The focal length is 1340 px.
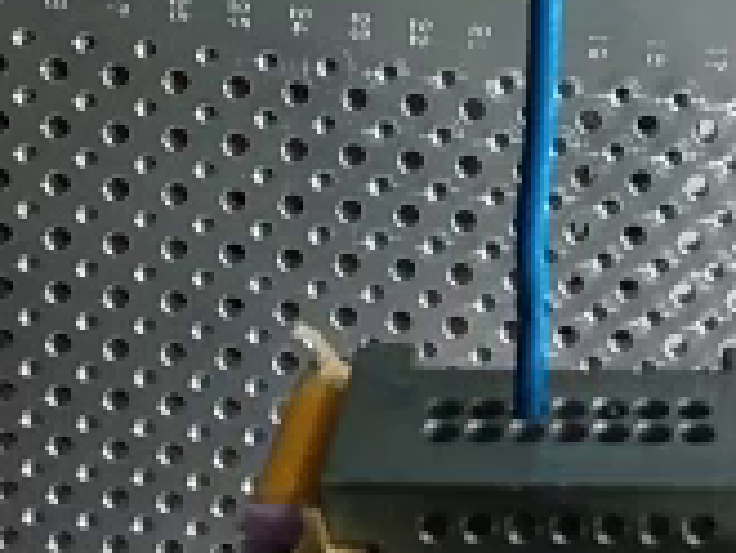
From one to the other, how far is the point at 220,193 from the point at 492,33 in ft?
0.363

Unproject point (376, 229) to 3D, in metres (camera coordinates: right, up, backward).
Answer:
(0.003, 0.016, -0.475)

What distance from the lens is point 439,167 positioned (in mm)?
465

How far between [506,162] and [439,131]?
26mm

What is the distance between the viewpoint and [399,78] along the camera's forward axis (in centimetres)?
45.6

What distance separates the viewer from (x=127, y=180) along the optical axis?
1.589 ft

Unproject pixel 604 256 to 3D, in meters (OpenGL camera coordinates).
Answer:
(0.084, 0.007, -0.473)

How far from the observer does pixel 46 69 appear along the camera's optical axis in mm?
471

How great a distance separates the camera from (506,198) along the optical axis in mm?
466

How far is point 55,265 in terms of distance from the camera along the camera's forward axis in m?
0.494

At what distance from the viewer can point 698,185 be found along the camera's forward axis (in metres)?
0.460

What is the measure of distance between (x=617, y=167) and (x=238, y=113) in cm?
13.1

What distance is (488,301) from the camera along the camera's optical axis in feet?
1.579

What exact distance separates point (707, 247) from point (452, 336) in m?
0.097

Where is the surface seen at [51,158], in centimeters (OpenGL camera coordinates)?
(-10.7, 4.1, -48.0)

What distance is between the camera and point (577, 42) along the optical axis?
44.4cm

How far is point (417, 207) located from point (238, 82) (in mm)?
74

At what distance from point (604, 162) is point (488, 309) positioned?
69 millimetres
